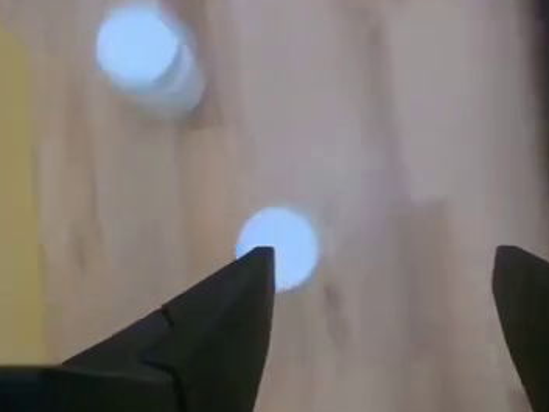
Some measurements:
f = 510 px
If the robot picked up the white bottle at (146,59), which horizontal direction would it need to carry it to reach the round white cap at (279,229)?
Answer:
right
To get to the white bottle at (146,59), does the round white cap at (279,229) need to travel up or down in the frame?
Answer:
up
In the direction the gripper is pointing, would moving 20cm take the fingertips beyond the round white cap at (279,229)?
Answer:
yes
